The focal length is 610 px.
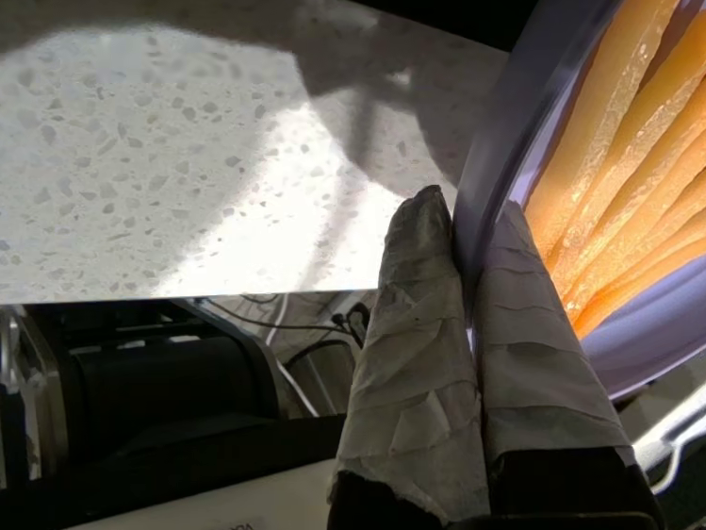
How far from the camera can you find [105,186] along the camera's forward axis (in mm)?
142

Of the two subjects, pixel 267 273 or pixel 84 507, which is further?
pixel 84 507

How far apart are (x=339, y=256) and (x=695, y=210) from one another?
10.6 cm

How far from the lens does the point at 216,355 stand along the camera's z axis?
19.60 inches

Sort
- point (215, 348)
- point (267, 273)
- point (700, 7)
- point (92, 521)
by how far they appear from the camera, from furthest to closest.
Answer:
1. point (215, 348)
2. point (92, 521)
3. point (267, 273)
4. point (700, 7)

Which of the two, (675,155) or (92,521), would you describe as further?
(92,521)

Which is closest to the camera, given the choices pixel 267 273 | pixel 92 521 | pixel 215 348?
pixel 267 273

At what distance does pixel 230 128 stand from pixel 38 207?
0.045 meters

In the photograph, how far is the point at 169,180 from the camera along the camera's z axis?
0.487ft

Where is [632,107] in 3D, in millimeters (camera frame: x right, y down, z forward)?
(66, -37, 139)

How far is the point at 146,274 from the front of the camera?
0.167 metres

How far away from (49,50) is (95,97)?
0.013 meters

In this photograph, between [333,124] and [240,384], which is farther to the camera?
[240,384]

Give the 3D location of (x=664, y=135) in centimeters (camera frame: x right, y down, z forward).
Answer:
(7.8, -3.2, 14.7)

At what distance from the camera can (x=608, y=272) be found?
0.166 m

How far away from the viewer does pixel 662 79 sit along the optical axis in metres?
0.137

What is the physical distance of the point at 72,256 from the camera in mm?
153

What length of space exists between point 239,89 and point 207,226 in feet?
0.134

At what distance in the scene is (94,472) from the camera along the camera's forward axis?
37.9 cm

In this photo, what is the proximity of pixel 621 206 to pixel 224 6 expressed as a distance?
10.5 cm

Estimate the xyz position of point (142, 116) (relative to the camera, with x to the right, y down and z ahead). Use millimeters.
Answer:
(-44, -32, 133)

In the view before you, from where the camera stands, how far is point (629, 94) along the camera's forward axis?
130 millimetres

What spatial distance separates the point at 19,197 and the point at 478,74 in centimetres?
11.3
